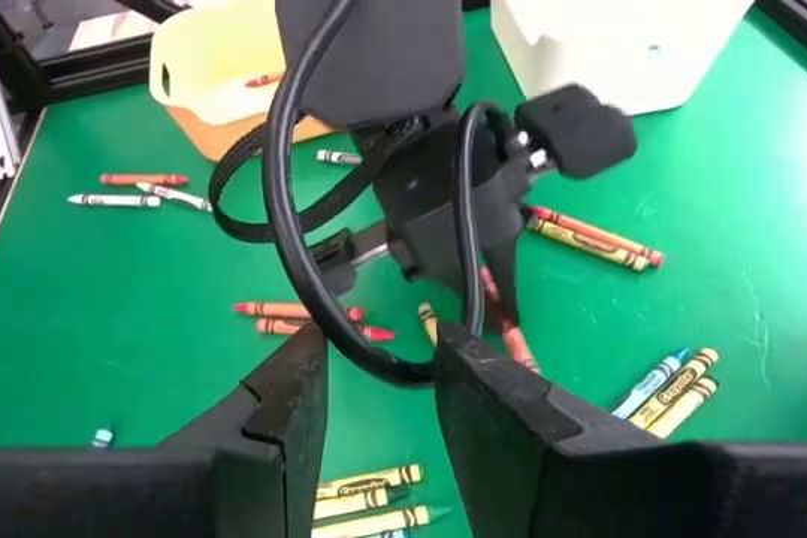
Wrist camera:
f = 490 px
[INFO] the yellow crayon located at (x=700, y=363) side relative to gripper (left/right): right
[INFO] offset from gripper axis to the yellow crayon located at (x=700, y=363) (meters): right by 0.184 and down by 0.088
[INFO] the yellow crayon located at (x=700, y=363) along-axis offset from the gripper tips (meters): 0.131
